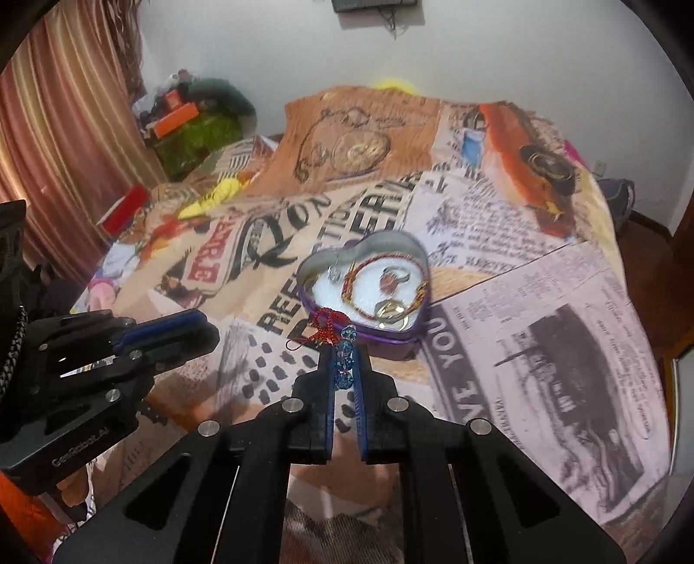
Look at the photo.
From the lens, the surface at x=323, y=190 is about 48 centimetres away.
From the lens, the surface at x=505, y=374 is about 14 centimetres away.
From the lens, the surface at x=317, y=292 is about 20 centimetres away.
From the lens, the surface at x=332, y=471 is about 12 centimetres away.
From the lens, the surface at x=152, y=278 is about 29 centimetres away.
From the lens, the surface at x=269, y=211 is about 33 centimetres away.
